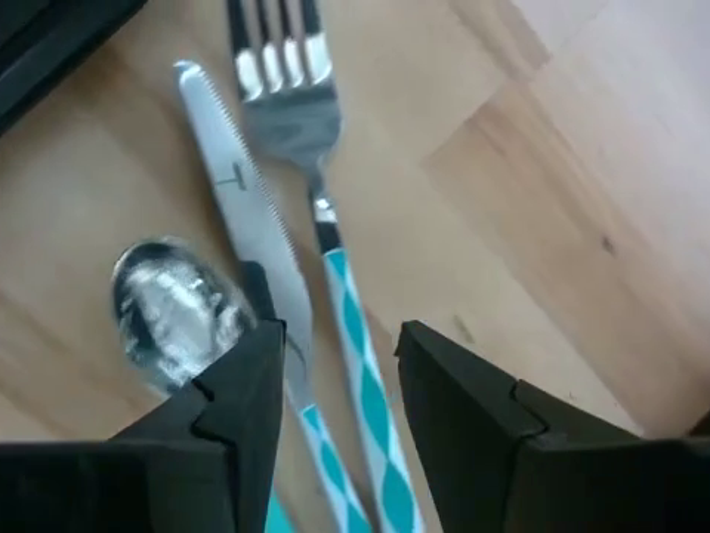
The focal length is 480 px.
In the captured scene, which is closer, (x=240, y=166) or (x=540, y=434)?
(x=540, y=434)

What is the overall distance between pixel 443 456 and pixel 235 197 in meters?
0.096

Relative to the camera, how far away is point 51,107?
0.427 feet

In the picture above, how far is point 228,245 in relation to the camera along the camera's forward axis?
150 mm

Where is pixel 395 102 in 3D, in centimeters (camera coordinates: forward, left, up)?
(15.6, -1.3, 5.2)

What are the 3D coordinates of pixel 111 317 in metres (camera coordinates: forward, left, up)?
(0.144, 0.077, -0.016)

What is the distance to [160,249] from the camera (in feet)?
0.428

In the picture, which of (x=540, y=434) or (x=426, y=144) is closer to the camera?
(x=540, y=434)

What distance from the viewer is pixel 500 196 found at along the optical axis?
0.169 meters

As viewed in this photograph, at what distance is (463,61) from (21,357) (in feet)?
0.554

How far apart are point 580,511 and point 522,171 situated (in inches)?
5.29

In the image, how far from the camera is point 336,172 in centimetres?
15.4

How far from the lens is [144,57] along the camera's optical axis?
0.134 metres

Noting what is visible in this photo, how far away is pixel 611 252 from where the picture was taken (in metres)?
0.182

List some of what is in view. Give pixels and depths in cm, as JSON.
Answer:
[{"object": "knife", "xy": [230, 163], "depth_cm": 14.4}, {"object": "spoon", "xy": [175, 310], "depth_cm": 12.9}, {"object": "fork", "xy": [286, 89], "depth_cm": 14.6}]

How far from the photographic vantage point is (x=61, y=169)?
133mm

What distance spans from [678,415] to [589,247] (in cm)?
8.1

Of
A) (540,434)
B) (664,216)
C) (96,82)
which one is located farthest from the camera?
(664,216)
